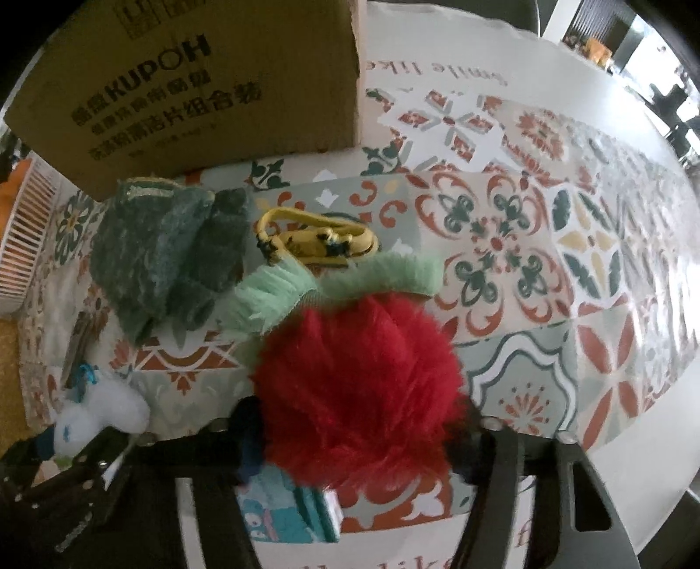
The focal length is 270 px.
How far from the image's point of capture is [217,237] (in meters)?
0.128

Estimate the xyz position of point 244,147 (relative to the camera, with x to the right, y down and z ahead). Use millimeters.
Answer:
(-66, -93, 134)

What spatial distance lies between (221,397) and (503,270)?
0.553ft

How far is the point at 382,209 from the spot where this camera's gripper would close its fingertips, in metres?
0.089

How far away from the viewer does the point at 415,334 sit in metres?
0.079

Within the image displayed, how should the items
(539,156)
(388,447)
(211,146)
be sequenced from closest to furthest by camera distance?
1. (388,447)
2. (211,146)
3. (539,156)

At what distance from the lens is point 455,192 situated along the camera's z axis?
14.2 centimetres

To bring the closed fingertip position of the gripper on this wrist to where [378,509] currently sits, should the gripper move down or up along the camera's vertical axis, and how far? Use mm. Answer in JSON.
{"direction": "down", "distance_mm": 74}

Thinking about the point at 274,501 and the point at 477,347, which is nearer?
the point at 274,501

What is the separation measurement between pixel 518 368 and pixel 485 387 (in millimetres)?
22

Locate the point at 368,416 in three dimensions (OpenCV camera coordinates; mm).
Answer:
(4, 34, 75)

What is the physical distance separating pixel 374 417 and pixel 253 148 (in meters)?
0.156

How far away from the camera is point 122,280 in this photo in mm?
104

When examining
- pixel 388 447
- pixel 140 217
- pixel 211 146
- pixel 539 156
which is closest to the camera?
pixel 388 447

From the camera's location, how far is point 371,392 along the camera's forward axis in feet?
0.245

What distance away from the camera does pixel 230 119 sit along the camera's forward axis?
0.356 feet

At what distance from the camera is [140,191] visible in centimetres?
10.8

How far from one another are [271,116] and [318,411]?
13.8 centimetres

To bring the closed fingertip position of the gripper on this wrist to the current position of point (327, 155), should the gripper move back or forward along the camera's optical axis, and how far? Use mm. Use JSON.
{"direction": "forward", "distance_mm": 20}

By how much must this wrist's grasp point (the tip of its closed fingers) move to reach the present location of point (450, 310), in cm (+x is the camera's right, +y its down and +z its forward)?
(4.8, -3.2, 0.1)

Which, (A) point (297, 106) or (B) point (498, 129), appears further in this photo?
(B) point (498, 129)

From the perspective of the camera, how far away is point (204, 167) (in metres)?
0.146

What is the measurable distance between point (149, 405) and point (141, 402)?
0.015 metres

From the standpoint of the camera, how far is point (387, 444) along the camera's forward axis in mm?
74

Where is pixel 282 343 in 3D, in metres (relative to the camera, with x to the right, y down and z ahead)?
(-0.023, 0.014, 0.084)

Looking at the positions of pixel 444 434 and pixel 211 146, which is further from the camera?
pixel 211 146

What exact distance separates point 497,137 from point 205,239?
0.680 ft
